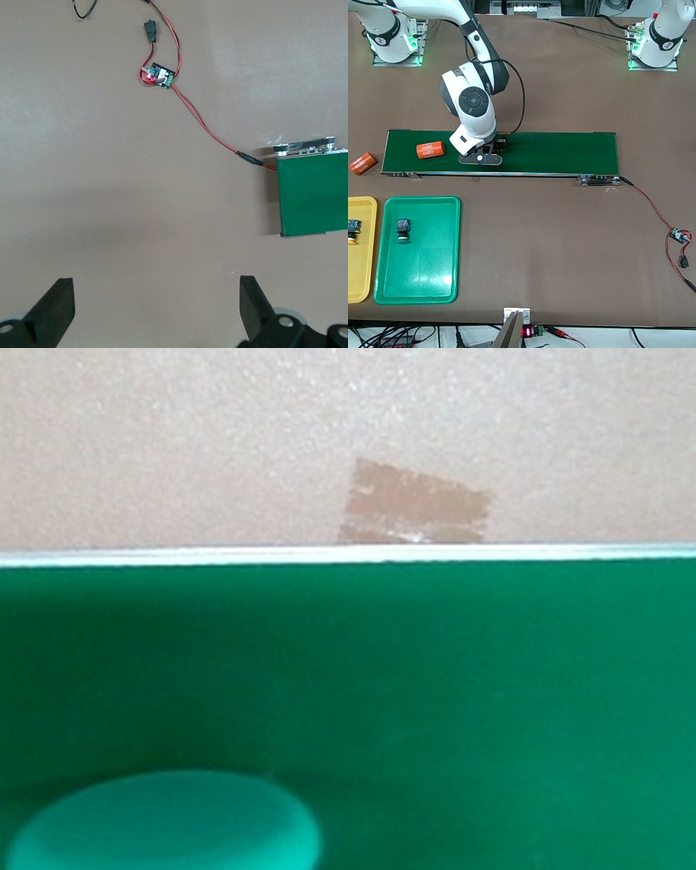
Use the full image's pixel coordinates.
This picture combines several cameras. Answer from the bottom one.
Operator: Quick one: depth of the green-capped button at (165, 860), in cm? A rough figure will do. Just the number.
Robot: 11
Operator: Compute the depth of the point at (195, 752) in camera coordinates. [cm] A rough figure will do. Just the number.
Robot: 13
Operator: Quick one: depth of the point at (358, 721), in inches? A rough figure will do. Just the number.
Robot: 5
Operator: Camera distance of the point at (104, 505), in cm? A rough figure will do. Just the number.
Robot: 20
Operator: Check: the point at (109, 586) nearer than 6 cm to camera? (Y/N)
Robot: N.
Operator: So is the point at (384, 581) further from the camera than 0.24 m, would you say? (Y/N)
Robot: N.
